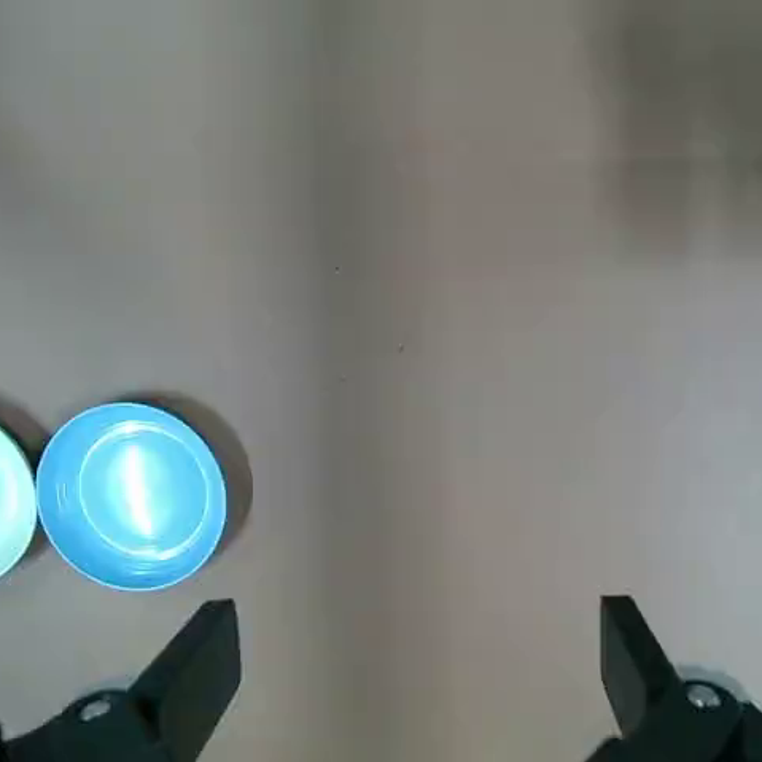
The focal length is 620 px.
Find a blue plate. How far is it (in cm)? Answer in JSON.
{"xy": [129, 484], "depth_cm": 64.7}
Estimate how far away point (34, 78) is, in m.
0.599
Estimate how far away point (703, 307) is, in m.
0.607
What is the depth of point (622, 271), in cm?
60.5
